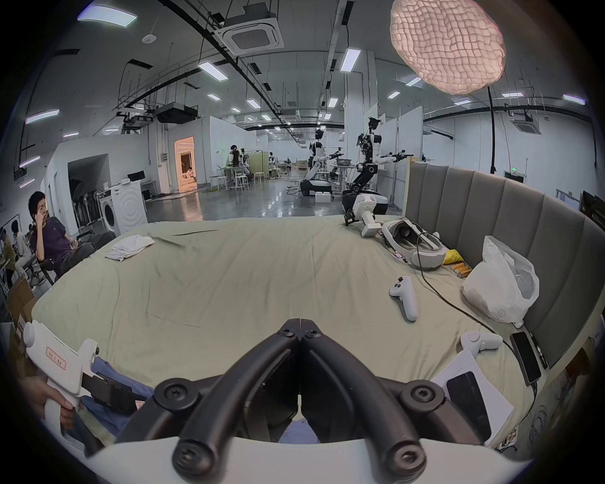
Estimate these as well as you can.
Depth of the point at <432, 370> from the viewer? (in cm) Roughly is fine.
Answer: About 21 cm.
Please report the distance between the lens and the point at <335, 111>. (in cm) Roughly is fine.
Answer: About 588 cm.
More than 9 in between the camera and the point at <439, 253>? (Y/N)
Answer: Y.
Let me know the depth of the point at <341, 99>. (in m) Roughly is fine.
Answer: About 5.10 m.
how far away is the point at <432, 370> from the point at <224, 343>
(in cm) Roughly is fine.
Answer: About 40 cm.
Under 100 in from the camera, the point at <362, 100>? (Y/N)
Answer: N.
